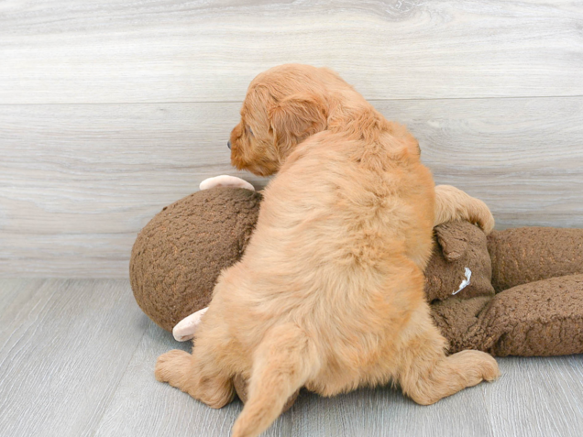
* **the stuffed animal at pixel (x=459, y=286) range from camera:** 774 mm
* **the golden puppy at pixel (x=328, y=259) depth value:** 659 mm
